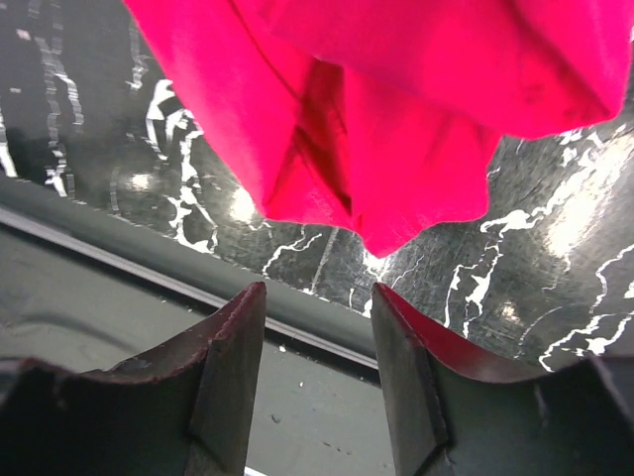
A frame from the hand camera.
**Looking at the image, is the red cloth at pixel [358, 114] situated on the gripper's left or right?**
right

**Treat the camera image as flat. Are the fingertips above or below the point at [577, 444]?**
above

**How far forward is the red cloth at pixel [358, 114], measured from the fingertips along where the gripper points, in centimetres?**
3.2 cm

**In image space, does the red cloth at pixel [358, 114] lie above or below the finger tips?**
above

